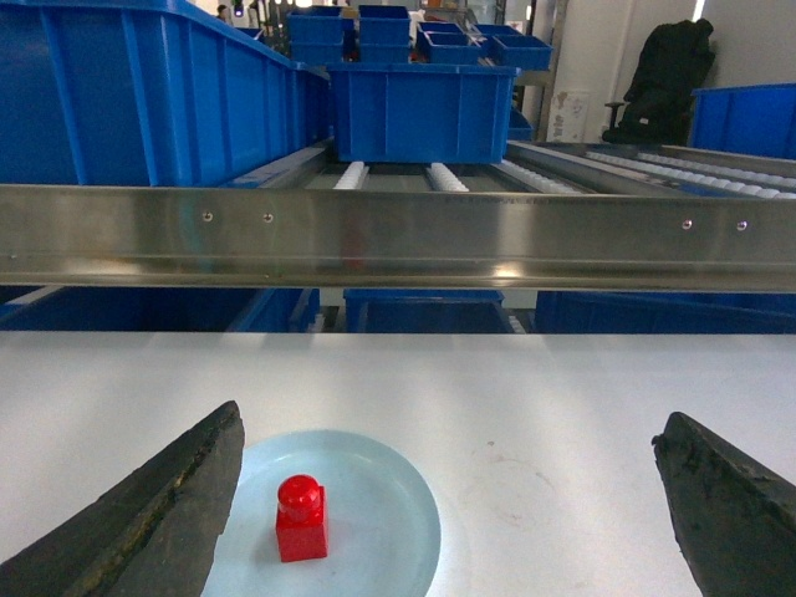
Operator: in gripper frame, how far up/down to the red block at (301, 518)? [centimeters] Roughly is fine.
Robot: It's 20 centimeters down in the gripper's frame.
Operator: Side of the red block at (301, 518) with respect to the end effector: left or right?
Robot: Left, as far as I can tell.
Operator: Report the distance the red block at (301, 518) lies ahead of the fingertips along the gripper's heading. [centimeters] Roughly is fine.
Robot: Approximately 13 centimeters.
